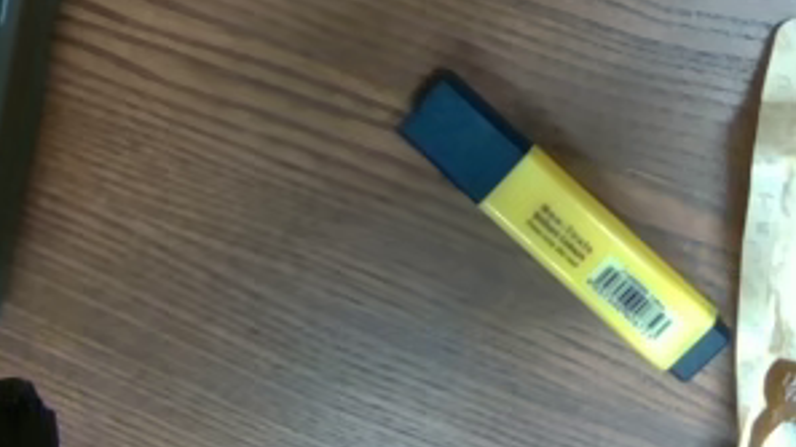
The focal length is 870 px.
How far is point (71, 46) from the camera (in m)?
0.275
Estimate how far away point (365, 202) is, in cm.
27.4
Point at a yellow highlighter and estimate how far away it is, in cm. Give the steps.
Location: (478, 151)
Edges: (418, 94), (709, 359)
Size in the image = √((709 − 418)² + (359 − 94)²) = 394 px
Real size ≈ 11.6 cm
Distance from the camera = focal length × real size ÷ size in the image = 870 × 11.6 ÷ 394 = 25.6 cm
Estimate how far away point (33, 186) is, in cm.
28.3
